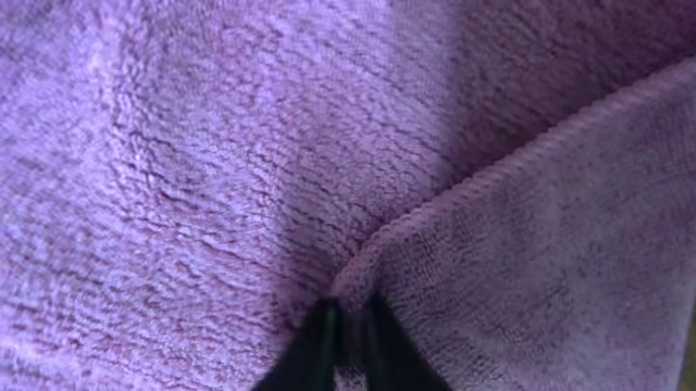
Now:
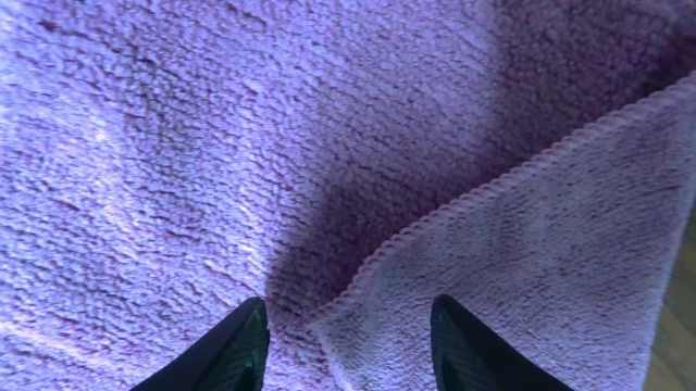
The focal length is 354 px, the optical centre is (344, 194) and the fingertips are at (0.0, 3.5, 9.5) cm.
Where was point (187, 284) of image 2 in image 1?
[181, 265]
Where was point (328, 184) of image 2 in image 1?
[358, 148]
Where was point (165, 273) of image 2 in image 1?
[154, 249]
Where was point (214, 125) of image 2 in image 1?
[226, 68]
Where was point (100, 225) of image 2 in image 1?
[73, 188]
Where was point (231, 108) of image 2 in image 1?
[248, 49]
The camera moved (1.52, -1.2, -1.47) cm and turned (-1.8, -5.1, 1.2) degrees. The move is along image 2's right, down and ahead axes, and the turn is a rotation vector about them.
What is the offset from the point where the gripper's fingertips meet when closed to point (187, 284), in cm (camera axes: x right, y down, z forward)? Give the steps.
Match in image 1: (181, 265)
Lens distortion: small
Without the rotation = (181, 265) rotated by (1.8, 5.1, -1.2) degrees = (220, 254)
Disparity in x = 220 - 187 = 33 px
Pixels from centre = 220 - 344 = -124 px
Depth = (focal length * move right - pixels from centre * move ahead) / disparity = (354 * 1.52 - (-124) * (-1.47)) / 33 = (538.08 - 182.28) / 33 = 355.8 / 33 = 10.8 cm
Right of the camera = (x - centre x) * depth / focal length = (187 - 344) * 10.8 / 354 = -4.8 cm
Down from the camera = (y - centre y) * depth / focal length = (284 - 194) * 10.8 / 354 = 2.7 cm
From the fingertips = (right, down, depth) - fingertips = (-4.8, 2.7, 10.8) - (0.0, 3.5, 9.5) = (-4.8, -0.8, 1.3) cm
Between the fingers? maybe
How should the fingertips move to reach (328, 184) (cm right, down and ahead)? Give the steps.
Match in image 1: (358, 148)
Lens distortion: small
Without the rotation = (358, 148) rotated by (1.8, 5.1, -1.2) degrees = (389, 136)
Disparity in x = 389 - 328 = 61 px
Pixels from centre = 389 - 344 = 45 px
Depth = (focal length * move right - pixels from centre * move ahead) / disparity = (354 * 1.52 - 45 * (-1.47)) / 61 = (538.08 - (-66.15)) / 61 = 604.23 / 61 = 9.9 cm
Right of the camera = (x - centre x) * depth / focal length = (328 - 344) * 9.9 / 354 = -0.4 cm
Down from the camera = (y - centre y) * depth / focal length = (184 - 194) * 9.9 / 354 = -0.3 cm
From the fingertips = (right, down, depth) - fingertips = (-0.4, -0.3, 9.9) - (0.0, 3.5, 9.5) = (-0.4, -3.8, 0.4) cm
Between the fingers? no
